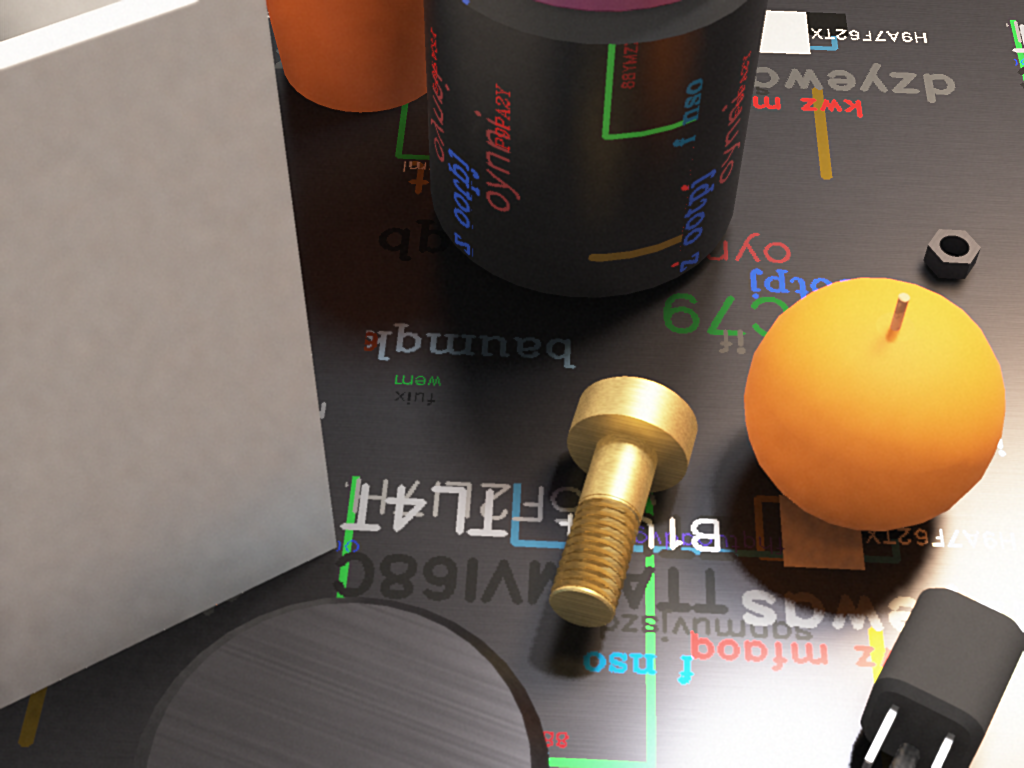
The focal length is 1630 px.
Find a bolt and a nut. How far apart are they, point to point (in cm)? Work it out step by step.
Bolt: at (621, 467), depth ≈ 38.9 cm
Nut: at (955, 246), depth ≈ 46.5 cm
Gap in the image plane ≈ 11.6 cm
Depth gap = 46.5 - 38.9 = 7.6 cm
Total distance = √(gap in the image plane² + depth gap²) = √(11.6² + 7.6²) = 13.9 cm
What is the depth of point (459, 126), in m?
0.421
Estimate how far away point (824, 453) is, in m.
0.372
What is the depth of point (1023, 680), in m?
0.381
